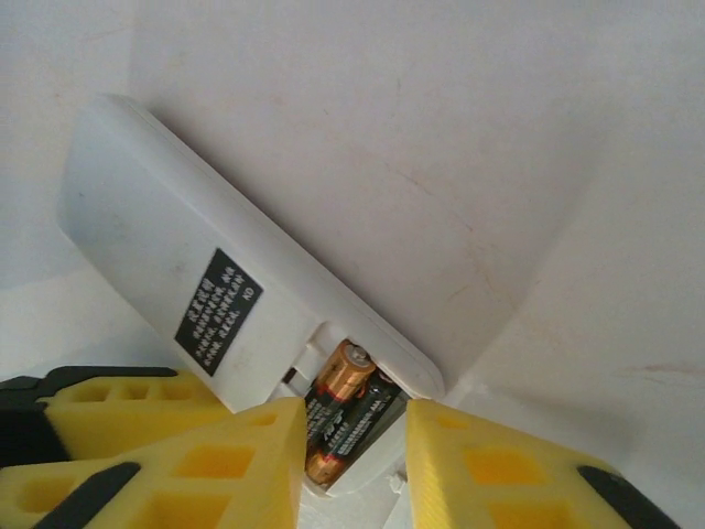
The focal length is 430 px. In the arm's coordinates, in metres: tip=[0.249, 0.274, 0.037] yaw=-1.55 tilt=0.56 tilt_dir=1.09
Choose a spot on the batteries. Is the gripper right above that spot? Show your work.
Batteries: at (344, 412)
Where the gripper would land: (378, 397)
Error right in the image ≈ -0.009 m
Error up in the image ≈ -0.006 m
Image right, in the arm's axes = (cos(yaw), sin(yaw)) = (cos(-1.55), sin(-1.55)) = (0.021, -1.000)
Image up, in the arm's axes = (-sin(yaw), cos(yaw)) = (1.000, 0.021)
Move = error right × image right + error up × image up = -0.009 × (0.021, -1.000) + (-0.006) × (1.000, 0.021) = (-0.006, 0.009) m
Goal = tip + move = (0.249, 0.274) + (-0.006, 0.009) = (0.243, 0.283) m
Length of the move = √((-0.006)² + 0.009²) = 0.011 m
Lined up (within 0.02 m)? 0.011 < 0.02, so yes
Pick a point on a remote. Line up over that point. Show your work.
Remote: at (166, 209)
Where the gripper would land: (378, 397)
Error right in the image ≈ -0.064 m
Error up in the image ≈ 0.042 m
Image right, in the arm's axes = (cos(yaw), sin(yaw)) = (cos(-1.55), sin(-1.55)) = (0.021, -1.000)
Image up, in the arm's axes = (-sin(yaw), cos(yaw)) = (1.000, 0.021)
Move = error right × image right + error up × image up = -0.064 × (0.021, -1.000) + 0.042 × (1.000, 0.021) = (0.041, 0.065) m
Goal = tip + move = (0.249, 0.274) + (0.041, 0.065) = (0.290, 0.339) m
Length of the move = √(0.041² + 0.065²) = 0.077 m
Lined up to begin with (within 0.02 m)? 0.077 ≥ 0.02, so no
